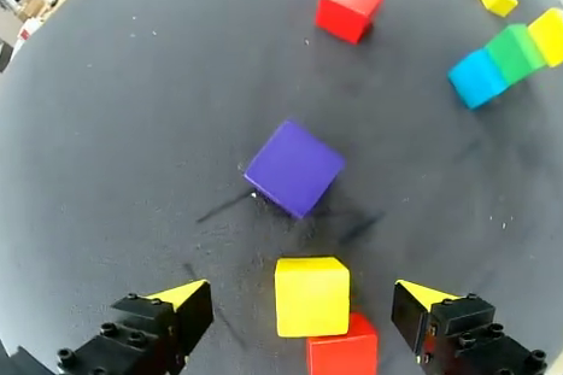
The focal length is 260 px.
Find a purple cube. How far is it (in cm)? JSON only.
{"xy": [294, 167], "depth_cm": 9.9}
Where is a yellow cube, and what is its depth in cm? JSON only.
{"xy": [311, 296], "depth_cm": 9.4}
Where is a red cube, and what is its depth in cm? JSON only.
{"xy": [341, 353], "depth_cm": 9.4}
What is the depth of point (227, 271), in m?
0.120
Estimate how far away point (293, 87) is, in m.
0.132
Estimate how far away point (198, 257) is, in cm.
12.0
